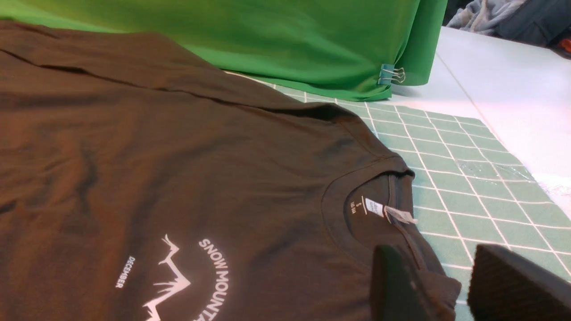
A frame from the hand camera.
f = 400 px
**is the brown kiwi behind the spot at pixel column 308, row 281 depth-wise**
brown kiwi not found

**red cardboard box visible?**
no

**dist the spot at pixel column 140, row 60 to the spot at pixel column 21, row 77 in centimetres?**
roughly 15.8 centimeters

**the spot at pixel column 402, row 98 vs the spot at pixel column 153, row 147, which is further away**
the spot at pixel column 402, row 98

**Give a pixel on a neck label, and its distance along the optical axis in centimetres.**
column 375, row 207, 40.7 centimeters

